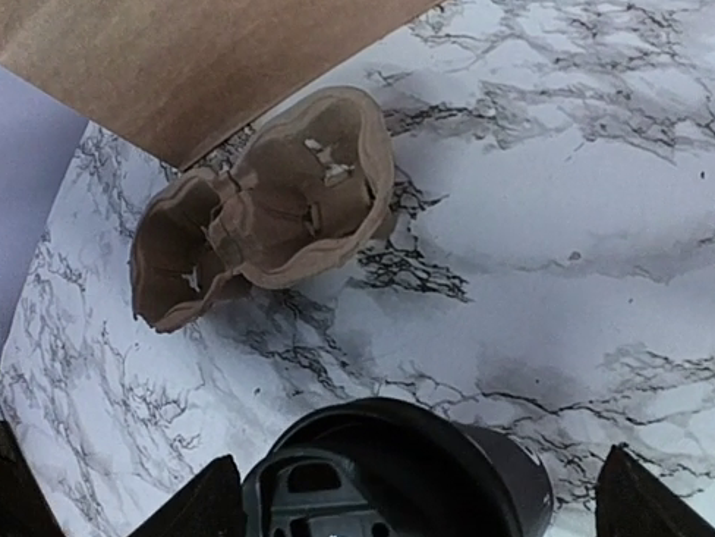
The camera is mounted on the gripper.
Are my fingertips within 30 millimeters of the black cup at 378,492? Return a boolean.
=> true
